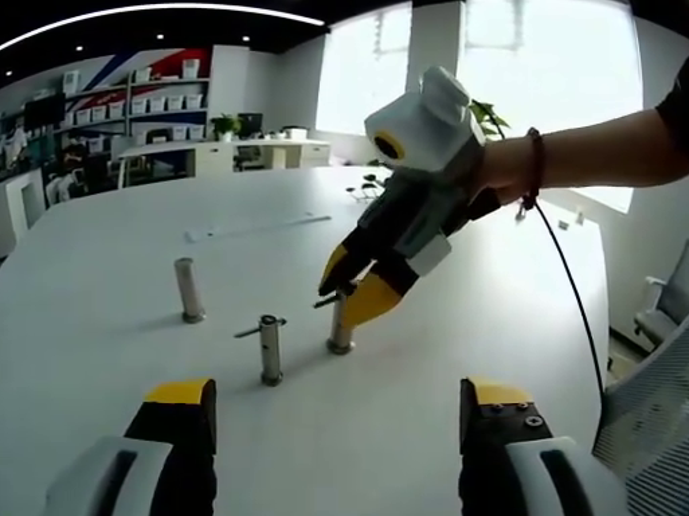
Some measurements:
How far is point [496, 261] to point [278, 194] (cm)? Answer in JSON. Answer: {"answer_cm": 56.5}
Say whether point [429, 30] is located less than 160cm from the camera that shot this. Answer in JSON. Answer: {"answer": false}
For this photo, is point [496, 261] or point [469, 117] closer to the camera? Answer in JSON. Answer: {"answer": "point [469, 117]"}
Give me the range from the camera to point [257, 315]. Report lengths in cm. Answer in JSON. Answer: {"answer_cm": 28.7}
